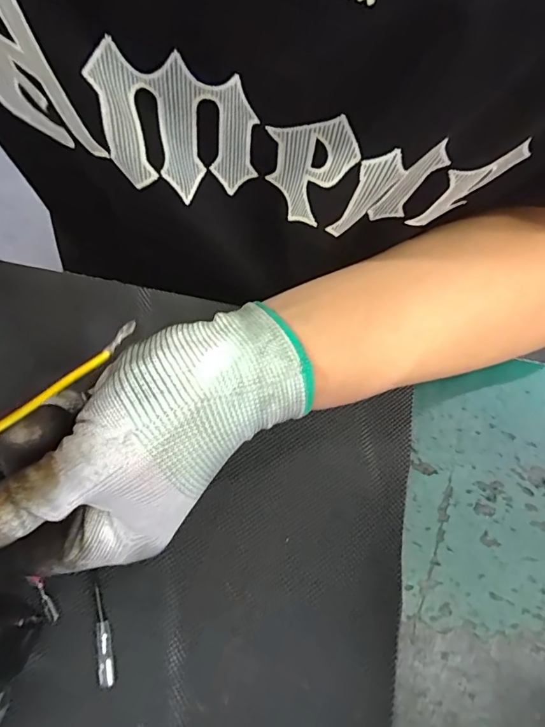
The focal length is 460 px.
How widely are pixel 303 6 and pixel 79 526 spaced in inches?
8.09

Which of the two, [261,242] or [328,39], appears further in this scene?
[261,242]

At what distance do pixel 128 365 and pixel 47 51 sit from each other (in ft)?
0.390

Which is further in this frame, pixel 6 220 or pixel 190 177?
pixel 6 220

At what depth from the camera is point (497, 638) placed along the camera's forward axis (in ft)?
0.706

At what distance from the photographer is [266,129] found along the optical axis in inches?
7.44

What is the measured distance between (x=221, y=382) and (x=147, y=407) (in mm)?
29

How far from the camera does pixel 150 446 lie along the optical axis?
17.1cm

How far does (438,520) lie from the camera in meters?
0.236

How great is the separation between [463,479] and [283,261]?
15.1cm

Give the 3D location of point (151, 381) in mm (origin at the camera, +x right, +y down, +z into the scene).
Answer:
(-45, 7, 175)

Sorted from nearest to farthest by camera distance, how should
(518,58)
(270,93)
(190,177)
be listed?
1. (518,58)
2. (270,93)
3. (190,177)

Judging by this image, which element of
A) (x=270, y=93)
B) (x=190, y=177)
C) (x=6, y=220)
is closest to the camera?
(x=270, y=93)

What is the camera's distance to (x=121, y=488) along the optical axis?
6.78 inches

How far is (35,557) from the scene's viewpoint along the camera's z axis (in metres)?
0.192

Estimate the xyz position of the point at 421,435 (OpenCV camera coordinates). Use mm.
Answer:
(81, 39, 254)

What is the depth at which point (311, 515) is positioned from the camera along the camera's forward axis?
0.761 ft

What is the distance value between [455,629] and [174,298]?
229 millimetres

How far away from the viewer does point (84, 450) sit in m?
0.167

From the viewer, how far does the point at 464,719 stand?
201mm

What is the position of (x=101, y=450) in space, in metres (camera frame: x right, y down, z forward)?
(-0.062, 0.031, 0.167)

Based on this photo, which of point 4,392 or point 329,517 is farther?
point 4,392
